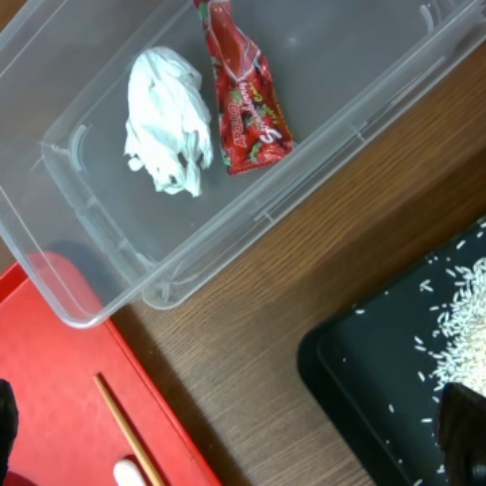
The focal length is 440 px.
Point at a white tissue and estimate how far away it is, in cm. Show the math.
Location: (168, 122)
Opposite edges: (166, 192), (174, 51)
Apparent size = √((174 - 166)² + (192 - 51)²) = 141 px
True size ≈ 10.0 cm
Depth = focal length · true size / apparent size = 440 · 10.0 / 141 = 31.2 cm
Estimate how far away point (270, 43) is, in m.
0.323
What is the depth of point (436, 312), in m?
0.291
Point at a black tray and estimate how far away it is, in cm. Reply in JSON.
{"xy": [359, 359], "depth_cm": 30.6}
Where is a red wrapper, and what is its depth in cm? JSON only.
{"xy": [258, 142], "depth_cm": 30.2}
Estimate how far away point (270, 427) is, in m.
0.327
